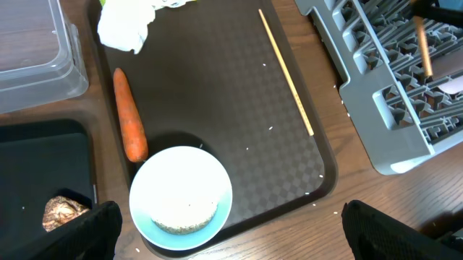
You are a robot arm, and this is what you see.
To place the brown serving tray at pixel column 213, row 97 at the orange carrot, the robot would have to move it horizontally to the left in the image.
In this shot, the vertical image direction of the brown serving tray at pixel column 213, row 97 with respect to the orange carrot is up.
